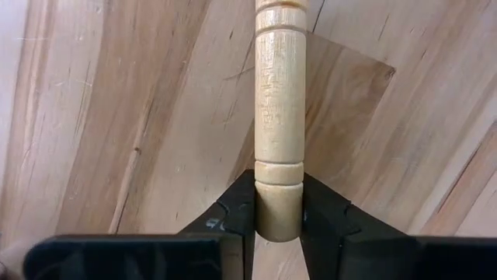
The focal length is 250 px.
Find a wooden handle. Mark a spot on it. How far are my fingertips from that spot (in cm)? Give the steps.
Where the fingertips would meet: at (273, 186), depth: about 11.0 cm
Wooden handle: at (279, 117), depth: about 7.9 cm
Forward = object depth - fingertip depth = 7.9 - 11.0 = -3.1 cm
Right of the fingertips: about -0.1 cm
Down from the fingertips: about -2.7 cm
Distance = sqrt(forward^2 + right^2 + down^2) = sqrt((-3.1)^2 + (-0.1)^2 + (-2.7)^2) = 4.1 cm
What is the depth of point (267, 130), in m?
0.080
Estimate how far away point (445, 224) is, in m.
0.116
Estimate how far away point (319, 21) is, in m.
0.099
